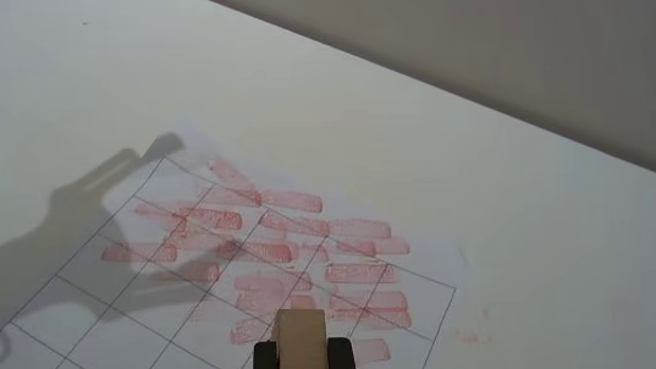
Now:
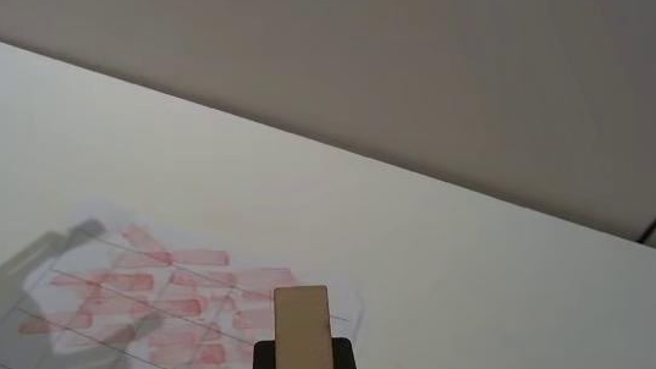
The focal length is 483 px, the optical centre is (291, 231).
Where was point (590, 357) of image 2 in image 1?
out of view
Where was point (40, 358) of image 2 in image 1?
[122, 288]
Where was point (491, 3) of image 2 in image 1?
out of view
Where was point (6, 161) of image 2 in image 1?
[91, 78]
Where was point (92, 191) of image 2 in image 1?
[179, 118]
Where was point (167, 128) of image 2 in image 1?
[260, 57]
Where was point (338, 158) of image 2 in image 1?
[447, 106]
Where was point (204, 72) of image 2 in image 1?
out of view
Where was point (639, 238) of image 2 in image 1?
out of view
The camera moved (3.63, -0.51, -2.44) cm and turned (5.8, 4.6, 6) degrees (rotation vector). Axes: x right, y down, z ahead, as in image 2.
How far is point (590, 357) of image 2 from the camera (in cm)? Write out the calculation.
Same point in image 1: out of view, so can't triangulate
Depth ≈ 27.2 cm
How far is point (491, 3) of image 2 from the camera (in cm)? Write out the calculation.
Same point in image 1: out of view, so can't triangulate
Depth ≈ 27.7 cm
